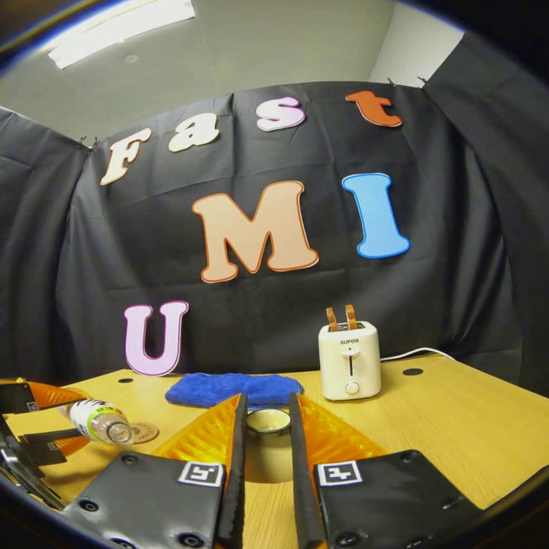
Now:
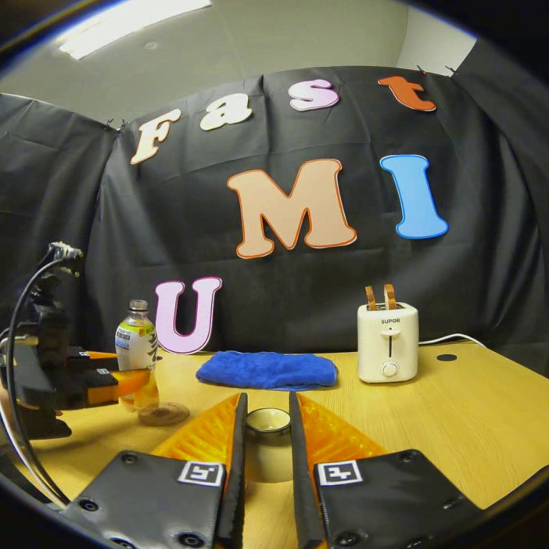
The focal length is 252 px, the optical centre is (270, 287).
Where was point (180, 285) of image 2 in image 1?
[148, 309]
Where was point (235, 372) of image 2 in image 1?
[203, 393]
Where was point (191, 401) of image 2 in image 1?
[161, 421]
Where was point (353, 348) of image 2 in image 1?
[317, 367]
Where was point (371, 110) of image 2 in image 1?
[336, 129]
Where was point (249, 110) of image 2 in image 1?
[216, 131]
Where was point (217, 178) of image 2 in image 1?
[183, 202]
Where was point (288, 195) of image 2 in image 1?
[251, 218]
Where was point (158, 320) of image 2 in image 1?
[127, 343]
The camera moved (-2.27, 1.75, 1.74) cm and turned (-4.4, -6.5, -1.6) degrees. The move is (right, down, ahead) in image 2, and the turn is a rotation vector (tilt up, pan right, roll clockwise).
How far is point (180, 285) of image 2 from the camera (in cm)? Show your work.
In image 1: (148, 309)
Lens distortion: too large to triangulate
Depth ≈ 85.4 cm
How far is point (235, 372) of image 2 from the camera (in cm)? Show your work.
In image 1: (203, 393)
Lens distortion: too large to triangulate
Depth ≈ 54.9 cm
